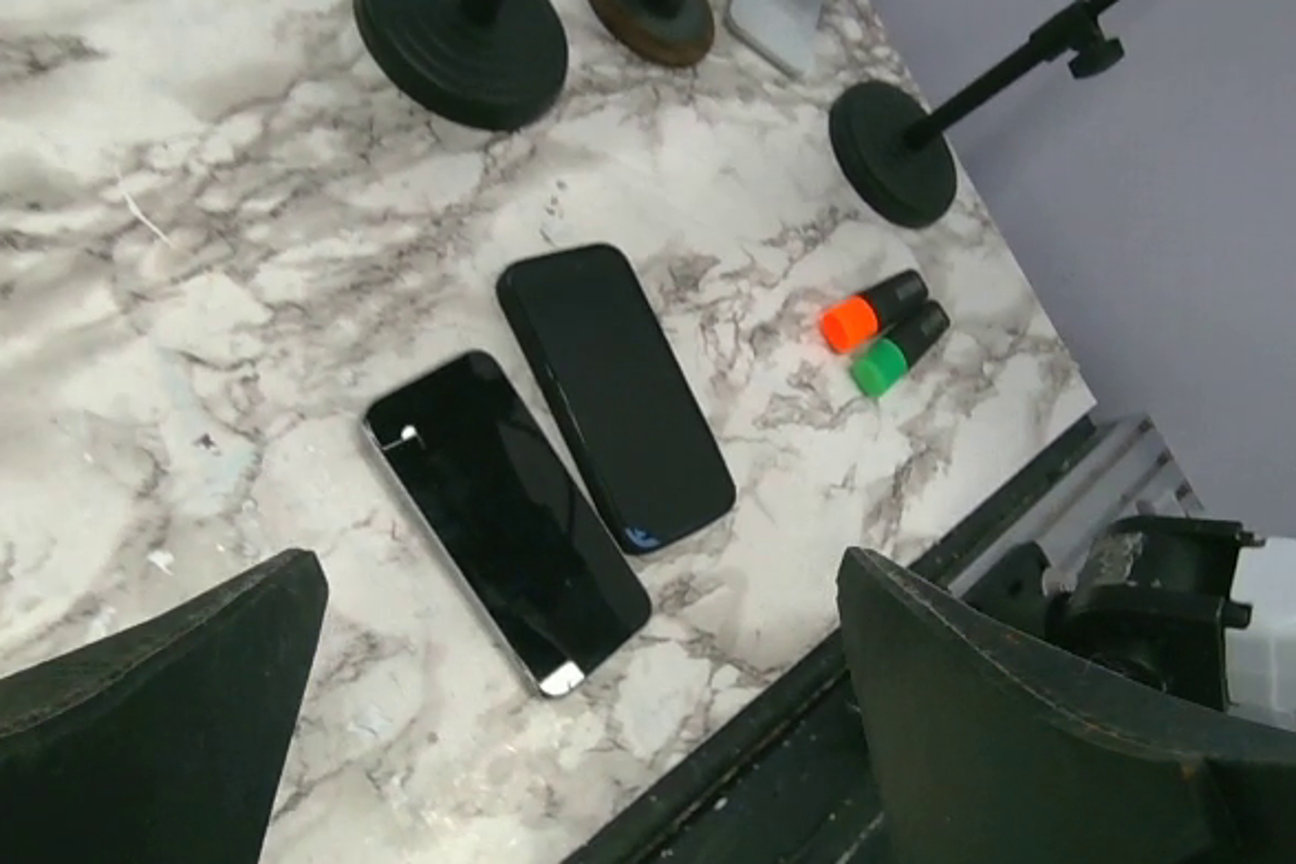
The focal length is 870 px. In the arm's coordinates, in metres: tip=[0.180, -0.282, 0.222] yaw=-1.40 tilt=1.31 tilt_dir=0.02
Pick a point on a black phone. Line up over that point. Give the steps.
Black phone: pixel (532, 549)
Spot straight below the gripper: (316, 701)
Gap right in the picture ≈ 0.079 m
Gap up in the picture ≈ 0.068 m
Picture right, in the arm's axes = (cos(yaw), sin(yaw)) = (cos(-1.40), sin(-1.40)) = (0.170, -0.985)
Picture up, in the arm's axes = (-sin(yaw), cos(yaw)) = (0.985, 0.170)
Move = gap right × picture right + gap up × picture up = 0.079 × (0.170, -0.985) + 0.068 × (0.985, 0.170) = (0.080, -0.066) m
Target = tip + move = (0.180, -0.282) + (0.080, -0.066) = (0.260, -0.348) m
Distance to move = √(0.080² + (-0.066)²) = 0.104 m
Lined up before moving (within 0.02 m)? 0.104 ≥ 0.02, so no
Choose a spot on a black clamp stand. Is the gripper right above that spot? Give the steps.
Black clamp stand: pixel (459, 25)
Spot straight below the gripper: (316, 701)
Gap right in the picture ≈ 0.019 m
Gap up in the picture ≈ 0.323 m
Picture right, in the arm's axes = (cos(yaw), sin(yaw)) = (cos(-1.40), sin(-1.40)) = (0.170, -0.985)
Picture up, in the arm's axes = (-sin(yaw), cos(yaw)) = (0.985, 0.170)
Move = gap right × picture right + gap up × picture up = 0.019 × (0.170, -0.985) + 0.323 × (0.985, 0.170) = (0.321, 0.036) m
Target = tip + move = (0.180, -0.282) + (0.321, 0.036) = (0.501, -0.246) m
Distance to move = √(0.321² + 0.036²) = 0.323 m
Lined up (within 0.02 m)? 0.323 ≥ 0.02, so no
